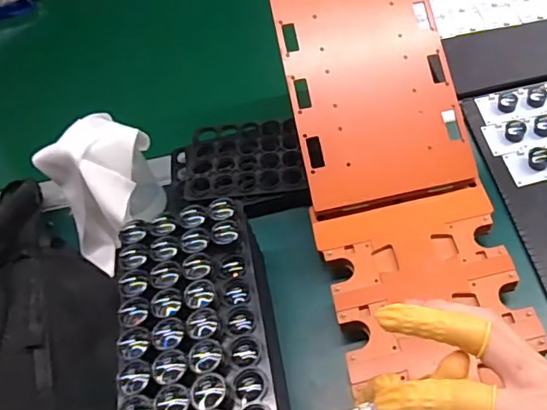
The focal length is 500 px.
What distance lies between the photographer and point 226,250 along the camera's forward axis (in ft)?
1.349

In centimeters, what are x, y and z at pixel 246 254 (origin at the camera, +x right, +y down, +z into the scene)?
(-1.7, 3.8, 41.3)

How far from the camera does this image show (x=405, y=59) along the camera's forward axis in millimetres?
477

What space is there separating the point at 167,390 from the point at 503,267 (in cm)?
27.9

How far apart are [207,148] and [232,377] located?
0.273 m

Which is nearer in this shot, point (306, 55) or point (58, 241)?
point (306, 55)

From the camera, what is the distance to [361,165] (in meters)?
0.468

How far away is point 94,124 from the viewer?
0.485 meters

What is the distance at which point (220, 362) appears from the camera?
0.358 metres

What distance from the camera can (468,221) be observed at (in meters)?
0.443

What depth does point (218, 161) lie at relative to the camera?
54.3cm

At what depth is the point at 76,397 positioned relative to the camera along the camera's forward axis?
45.7cm

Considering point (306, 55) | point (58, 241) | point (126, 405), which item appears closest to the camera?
point (126, 405)

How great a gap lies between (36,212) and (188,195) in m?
0.160

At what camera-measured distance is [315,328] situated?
18.03 inches

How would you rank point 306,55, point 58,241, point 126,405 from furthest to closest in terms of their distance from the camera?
point 58,241, point 306,55, point 126,405

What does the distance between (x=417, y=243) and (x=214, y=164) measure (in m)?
0.227

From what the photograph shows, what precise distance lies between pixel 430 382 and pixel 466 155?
27.0cm

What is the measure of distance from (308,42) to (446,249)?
0.788 ft

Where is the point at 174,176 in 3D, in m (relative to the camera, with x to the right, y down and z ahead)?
(-0.100, -0.033, 0.569)

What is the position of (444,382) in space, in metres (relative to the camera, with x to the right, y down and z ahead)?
(0.087, 0.088, 0.245)

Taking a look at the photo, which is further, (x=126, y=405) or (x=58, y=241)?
(x=58, y=241)
